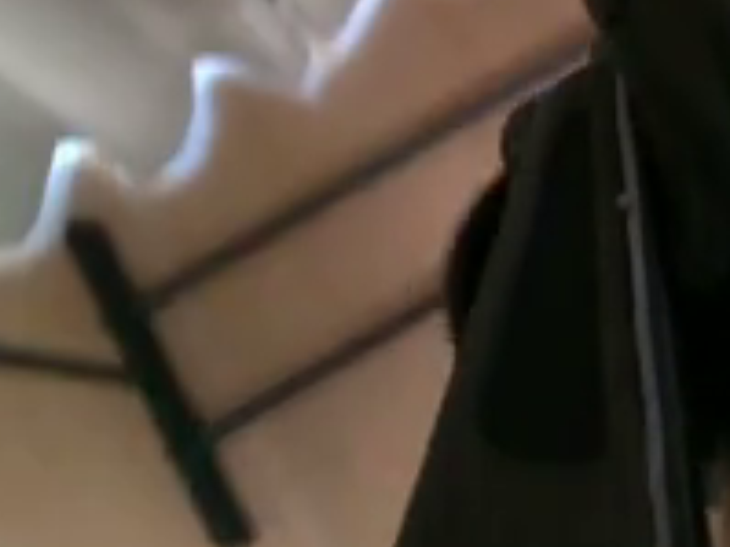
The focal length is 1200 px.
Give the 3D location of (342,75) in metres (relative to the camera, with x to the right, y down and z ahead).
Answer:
(-0.022, -0.230, 1.396)

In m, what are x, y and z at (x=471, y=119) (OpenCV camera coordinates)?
(0.123, -0.175, 1.349)

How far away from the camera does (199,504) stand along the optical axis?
52.37 inches

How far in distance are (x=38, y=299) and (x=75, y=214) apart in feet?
0.333

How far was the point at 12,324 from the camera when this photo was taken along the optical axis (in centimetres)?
143.7

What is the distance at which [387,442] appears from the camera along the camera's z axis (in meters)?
1.322

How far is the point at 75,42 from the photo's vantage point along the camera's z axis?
111.7cm

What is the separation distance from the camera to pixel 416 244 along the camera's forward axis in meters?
1.345

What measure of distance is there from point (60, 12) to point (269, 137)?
37.7 centimetres

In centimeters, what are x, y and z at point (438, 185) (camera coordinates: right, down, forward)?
(8.6, -10.0, 135.0)

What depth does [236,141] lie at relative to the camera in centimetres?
141.4

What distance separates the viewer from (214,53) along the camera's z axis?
1287 millimetres

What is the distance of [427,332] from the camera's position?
132.4cm

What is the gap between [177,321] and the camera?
139.6 centimetres
